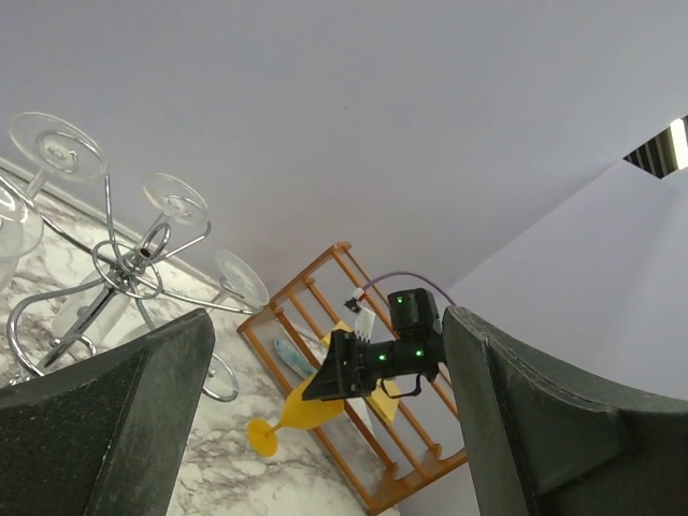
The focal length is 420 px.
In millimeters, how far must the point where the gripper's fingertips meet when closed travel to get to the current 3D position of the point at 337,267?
939

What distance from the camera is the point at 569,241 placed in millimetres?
1064

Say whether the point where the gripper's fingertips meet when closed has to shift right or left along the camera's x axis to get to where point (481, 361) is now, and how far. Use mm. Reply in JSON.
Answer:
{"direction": "right", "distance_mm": 41}

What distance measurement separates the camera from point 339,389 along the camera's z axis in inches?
25.34

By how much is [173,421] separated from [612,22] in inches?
42.20

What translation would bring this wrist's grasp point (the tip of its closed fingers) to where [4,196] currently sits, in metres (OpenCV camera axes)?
(-0.200, -0.059, 0.103)

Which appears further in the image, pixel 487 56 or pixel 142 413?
pixel 487 56

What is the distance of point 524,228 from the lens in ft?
3.81

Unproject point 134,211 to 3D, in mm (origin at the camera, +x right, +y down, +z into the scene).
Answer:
(-436, -107, 857)

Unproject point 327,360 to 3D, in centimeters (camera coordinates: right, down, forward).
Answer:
(-3.2, 15.3, 66.5)

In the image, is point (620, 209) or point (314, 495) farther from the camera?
point (620, 209)

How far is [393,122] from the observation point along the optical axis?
87.0 cm

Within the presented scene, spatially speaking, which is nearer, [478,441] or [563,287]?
[478,441]

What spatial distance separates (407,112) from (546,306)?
1.886ft

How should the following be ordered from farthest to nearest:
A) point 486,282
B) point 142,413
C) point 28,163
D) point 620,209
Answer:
point 486,282 → point 620,209 → point 28,163 → point 142,413

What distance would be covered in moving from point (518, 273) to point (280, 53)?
2.610 ft

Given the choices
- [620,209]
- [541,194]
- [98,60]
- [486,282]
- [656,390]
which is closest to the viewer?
[98,60]

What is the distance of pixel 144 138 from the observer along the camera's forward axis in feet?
2.53

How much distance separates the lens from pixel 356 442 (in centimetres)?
100.9

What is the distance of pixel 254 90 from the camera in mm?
764

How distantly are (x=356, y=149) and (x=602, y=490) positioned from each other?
0.87 meters

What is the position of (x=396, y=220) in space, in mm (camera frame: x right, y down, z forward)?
(119, -105, 1041)

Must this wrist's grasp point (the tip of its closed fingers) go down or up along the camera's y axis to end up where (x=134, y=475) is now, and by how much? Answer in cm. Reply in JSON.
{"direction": "down", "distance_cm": 2.9}

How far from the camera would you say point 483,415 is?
107mm

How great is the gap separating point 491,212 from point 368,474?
2.339ft

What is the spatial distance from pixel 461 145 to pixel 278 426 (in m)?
0.70

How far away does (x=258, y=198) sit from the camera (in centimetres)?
90.8
